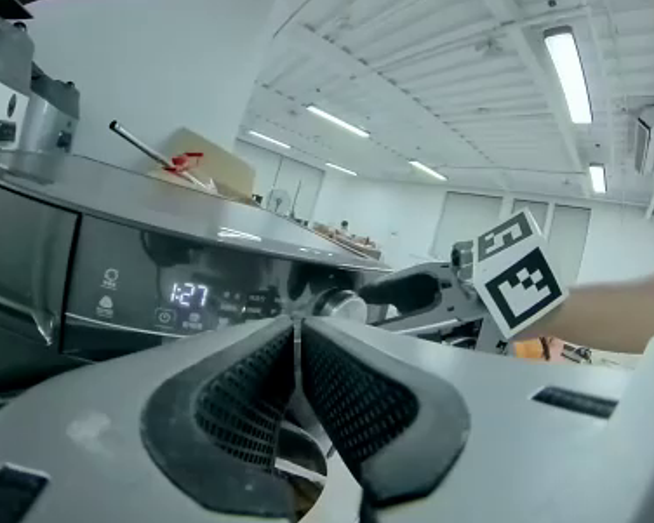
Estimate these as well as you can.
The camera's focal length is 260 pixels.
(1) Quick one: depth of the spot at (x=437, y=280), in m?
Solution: 0.287 metres
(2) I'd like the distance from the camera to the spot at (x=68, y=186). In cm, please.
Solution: 17.7 centimetres
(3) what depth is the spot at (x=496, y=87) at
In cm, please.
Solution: 199.1 centimetres
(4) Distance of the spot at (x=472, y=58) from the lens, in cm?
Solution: 170.6 centimetres
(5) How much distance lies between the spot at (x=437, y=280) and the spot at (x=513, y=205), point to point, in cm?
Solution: 569.4 centimetres
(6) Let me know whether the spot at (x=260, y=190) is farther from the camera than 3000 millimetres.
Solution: yep
